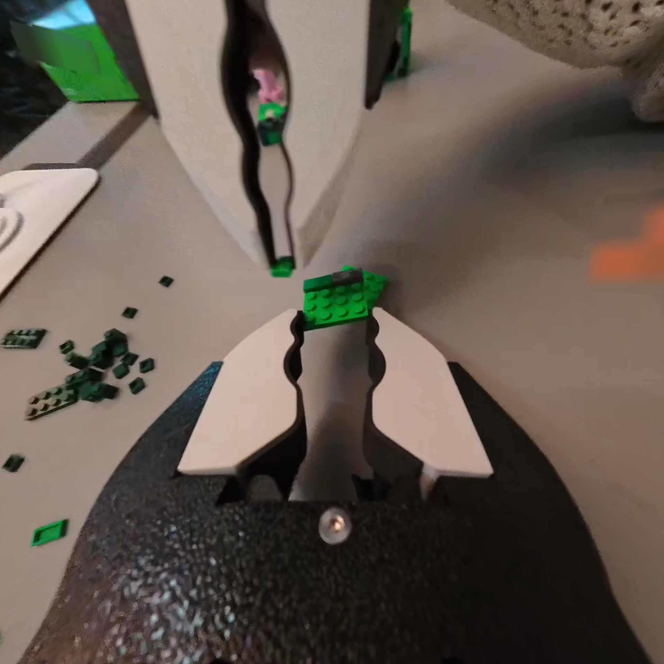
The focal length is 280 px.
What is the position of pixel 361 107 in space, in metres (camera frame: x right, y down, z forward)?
(0.009, -0.066, 0.082)

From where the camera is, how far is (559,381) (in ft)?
0.46

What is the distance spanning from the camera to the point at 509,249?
0.597 ft

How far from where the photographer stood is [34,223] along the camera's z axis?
282 mm

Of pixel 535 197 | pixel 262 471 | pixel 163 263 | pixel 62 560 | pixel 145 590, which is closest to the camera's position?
pixel 145 590

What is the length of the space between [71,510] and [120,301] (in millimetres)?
141

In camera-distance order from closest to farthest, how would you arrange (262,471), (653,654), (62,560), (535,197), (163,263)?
(262,471) < (653,654) < (62,560) < (535,197) < (163,263)

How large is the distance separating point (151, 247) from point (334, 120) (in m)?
0.23

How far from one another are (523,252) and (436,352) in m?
0.13

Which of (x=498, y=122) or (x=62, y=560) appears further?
(x=498, y=122)

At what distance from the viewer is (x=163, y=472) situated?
0.06 metres

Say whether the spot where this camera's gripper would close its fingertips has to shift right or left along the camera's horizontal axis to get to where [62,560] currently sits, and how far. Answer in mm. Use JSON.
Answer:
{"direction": "left", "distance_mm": 136}

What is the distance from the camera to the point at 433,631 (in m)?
0.04

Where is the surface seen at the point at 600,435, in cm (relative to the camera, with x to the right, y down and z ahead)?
(12.3, 4.7, 12.8)

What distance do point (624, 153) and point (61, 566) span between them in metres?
0.43

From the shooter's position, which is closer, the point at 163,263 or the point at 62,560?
the point at 62,560

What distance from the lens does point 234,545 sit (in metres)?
0.05

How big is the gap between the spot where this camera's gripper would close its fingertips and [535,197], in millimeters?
177

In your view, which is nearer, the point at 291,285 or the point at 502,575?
the point at 502,575

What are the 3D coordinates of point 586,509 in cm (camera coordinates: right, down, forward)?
(10.7, 7.4, 11.7)

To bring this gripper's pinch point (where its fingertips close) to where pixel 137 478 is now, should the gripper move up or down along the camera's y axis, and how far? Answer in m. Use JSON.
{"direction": "down", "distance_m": 0.041}

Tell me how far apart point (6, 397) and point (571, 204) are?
411 millimetres

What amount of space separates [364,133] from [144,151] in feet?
0.84

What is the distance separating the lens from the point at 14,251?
0.871 ft

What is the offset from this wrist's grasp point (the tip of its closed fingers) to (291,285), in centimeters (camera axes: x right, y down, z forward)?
(-3.0, -2.4, 5.4)

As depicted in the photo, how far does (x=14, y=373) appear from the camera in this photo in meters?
0.20

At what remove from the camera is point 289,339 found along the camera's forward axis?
10.4 centimetres
